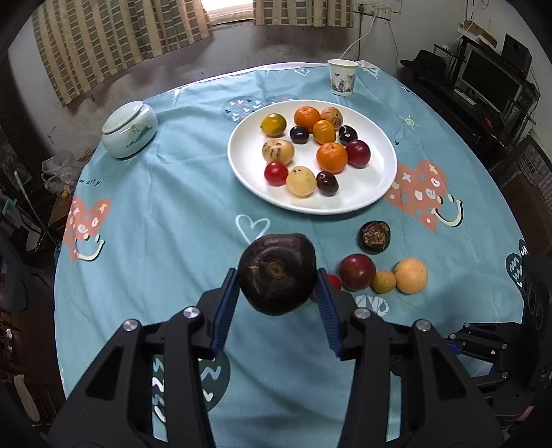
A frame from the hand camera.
the white plate at pixel [376, 193] vs the dark brown fruit at pixel [277, 274] farther: the white plate
point [339, 283] depth estimate: 0.200 m
point [442, 233] depth: 0.239 m
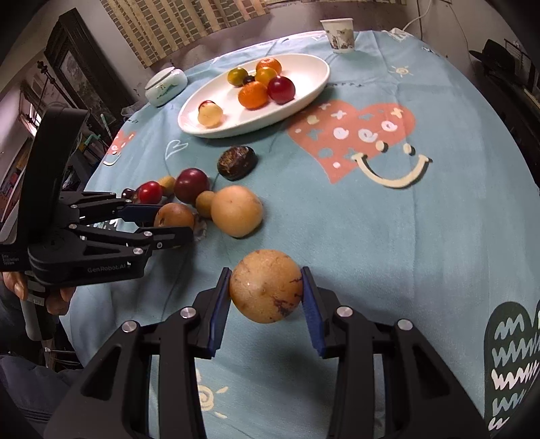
the tan speckled fruit at pixel [266, 285] vs point [203, 81] farther: point [203, 81]
point [121, 277] depth estimate: 0.103 m
point [101, 213] depth: 0.148 m
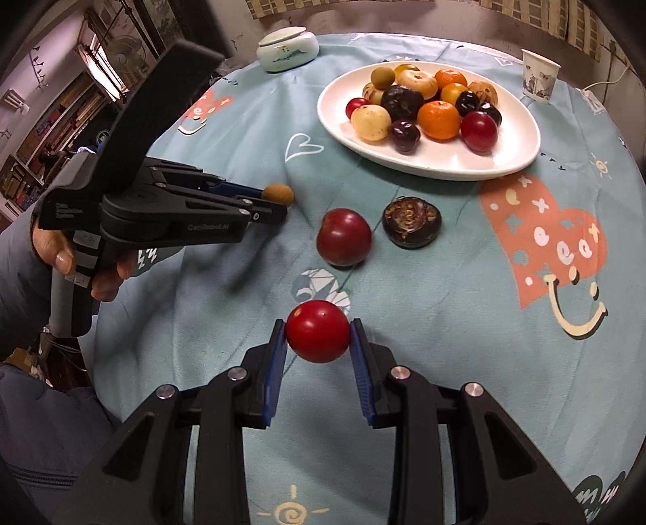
point [286, 310] vs the bright red fruit at pixel [317, 330] farther: point [286, 310]
point [502, 242] depth estimate: 0.154 m
point [286, 271] depth: 0.192 m
